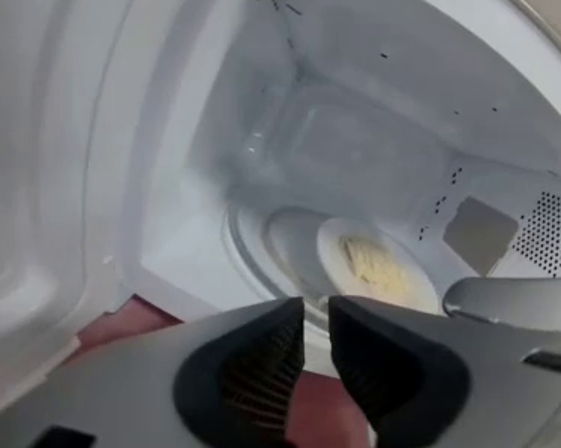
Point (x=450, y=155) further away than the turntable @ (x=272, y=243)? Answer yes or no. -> Yes.
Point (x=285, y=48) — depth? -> 178 millimetres.
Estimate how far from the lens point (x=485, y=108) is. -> 137 millimetres.
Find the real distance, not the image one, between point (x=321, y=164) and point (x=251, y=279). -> 245 millimetres.
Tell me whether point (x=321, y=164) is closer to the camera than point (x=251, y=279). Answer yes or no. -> No.
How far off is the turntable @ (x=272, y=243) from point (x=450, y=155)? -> 315 millimetres.
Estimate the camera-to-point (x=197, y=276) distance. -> 136 millimetres.
